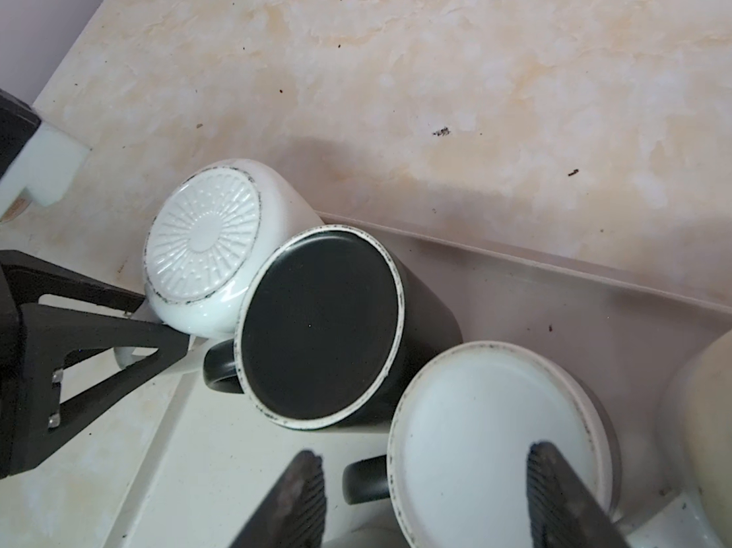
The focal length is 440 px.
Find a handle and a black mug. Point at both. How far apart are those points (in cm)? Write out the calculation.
Handle: pixel (364, 473), depth ≈ 18.9 cm
Black mug: pixel (342, 322), depth ≈ 18.2 cm
Difference across the image ≈ 6.3 cm
Depth difference = 18.9 - 18.2 = 0.7 cm
Distance = sqrt(difference across the image^2 + depth difference^2) = sqrt(6.3^2 + 0.7^2) = 6.3 cm
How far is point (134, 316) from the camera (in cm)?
24.6
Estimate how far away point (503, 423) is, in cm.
14.2
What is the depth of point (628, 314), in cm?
23.5
